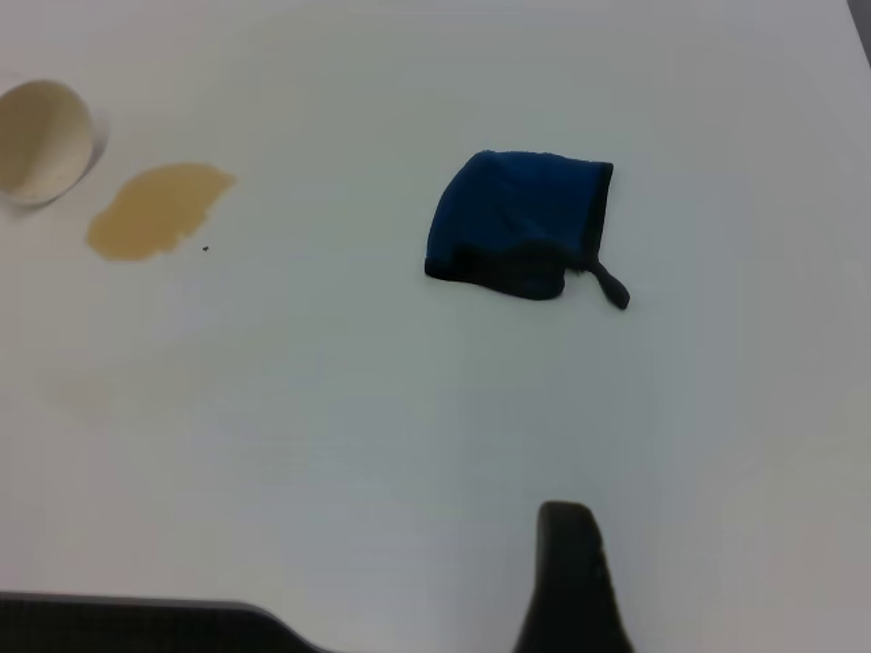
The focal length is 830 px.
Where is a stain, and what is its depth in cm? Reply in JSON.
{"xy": [155, 211], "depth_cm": 61.6}
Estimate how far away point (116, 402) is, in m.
0.530
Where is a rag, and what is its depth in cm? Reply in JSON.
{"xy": [509, 225], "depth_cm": 60.3}
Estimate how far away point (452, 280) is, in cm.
58.1
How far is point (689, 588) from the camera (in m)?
0.466
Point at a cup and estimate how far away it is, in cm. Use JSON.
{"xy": [42, 142], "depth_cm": 63.0}
